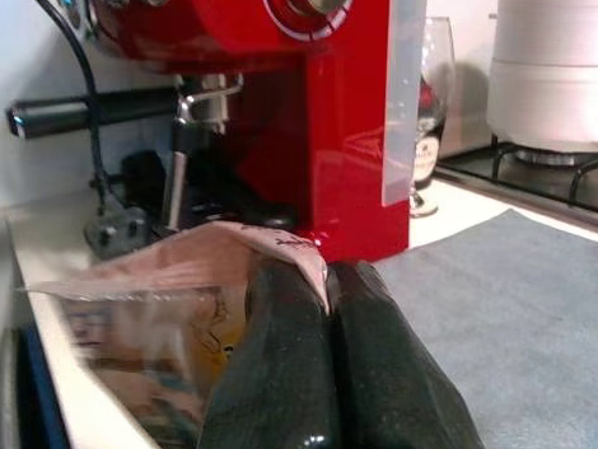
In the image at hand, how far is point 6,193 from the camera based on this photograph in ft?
1.562

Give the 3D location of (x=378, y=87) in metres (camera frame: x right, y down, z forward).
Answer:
(0.060, -0.105, 0.398)

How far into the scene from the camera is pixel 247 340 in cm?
6.9

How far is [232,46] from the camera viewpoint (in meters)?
0.320

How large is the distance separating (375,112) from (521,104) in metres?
0.280

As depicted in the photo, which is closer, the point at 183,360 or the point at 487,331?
the point at 183,360

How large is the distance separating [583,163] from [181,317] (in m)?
0.632

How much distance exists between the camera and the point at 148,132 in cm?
52.6

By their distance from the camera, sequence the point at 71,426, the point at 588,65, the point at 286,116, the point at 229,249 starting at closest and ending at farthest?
the point at 229,249, the point at 71,426, the point at 286,116, the point at 588,65

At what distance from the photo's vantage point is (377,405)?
6.1cm

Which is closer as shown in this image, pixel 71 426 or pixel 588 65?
pixel 71 426

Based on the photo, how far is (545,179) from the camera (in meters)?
0.605

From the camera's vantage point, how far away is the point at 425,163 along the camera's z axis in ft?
1.979

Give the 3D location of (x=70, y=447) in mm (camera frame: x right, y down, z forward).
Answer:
(-127, 123, 281)

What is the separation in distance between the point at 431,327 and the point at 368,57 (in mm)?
200

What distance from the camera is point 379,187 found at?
43.2 cm

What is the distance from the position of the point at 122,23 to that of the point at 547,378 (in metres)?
0.345

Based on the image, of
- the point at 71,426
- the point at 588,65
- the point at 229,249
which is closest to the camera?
the point at 229,249

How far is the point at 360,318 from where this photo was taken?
0.074 metres

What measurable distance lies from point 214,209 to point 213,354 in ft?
1.142

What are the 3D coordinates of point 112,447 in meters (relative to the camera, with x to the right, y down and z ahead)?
(-0.101, 0.120, 0.276)

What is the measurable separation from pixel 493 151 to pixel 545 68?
0.520 feet

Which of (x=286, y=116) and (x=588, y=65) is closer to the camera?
(x=286, y=116)
